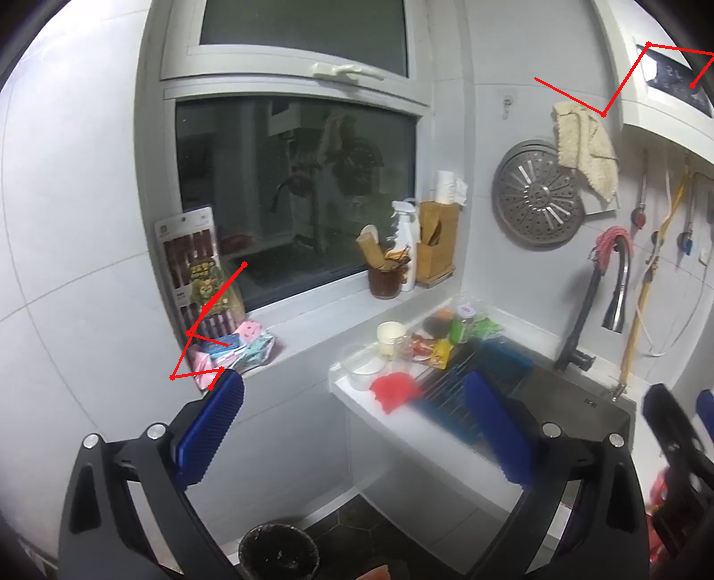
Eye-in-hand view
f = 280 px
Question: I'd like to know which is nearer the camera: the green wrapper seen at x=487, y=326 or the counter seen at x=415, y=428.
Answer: counter

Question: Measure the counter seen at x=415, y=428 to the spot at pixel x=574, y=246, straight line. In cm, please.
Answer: 66.7

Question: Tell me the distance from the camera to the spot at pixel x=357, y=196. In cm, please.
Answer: 73.9

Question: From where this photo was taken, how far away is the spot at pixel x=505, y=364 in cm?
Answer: 72.7

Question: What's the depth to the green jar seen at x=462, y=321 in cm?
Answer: 71.2

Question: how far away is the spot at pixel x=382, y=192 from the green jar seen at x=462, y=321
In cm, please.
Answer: 44.8

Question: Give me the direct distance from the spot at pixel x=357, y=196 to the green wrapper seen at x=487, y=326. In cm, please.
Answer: 57.6

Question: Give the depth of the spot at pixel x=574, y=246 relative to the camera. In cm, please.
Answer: 59.3

